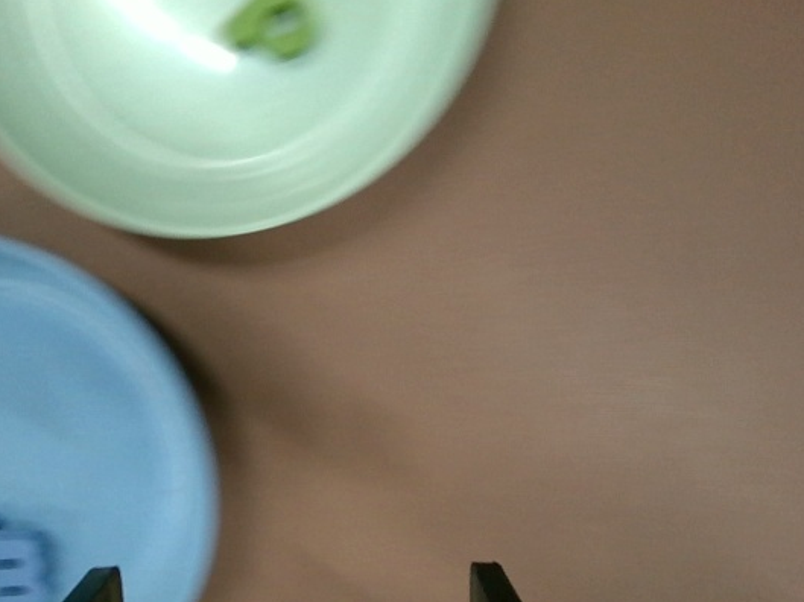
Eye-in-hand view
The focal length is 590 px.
- the blue plate near (14, 392) axial distance ahead of gripper (centimetres): 8
- Image-frame vertical shift to point the jaws at the blue plate near (14, 392): up
- the blue plate near (14, 392) left or right of hand: left
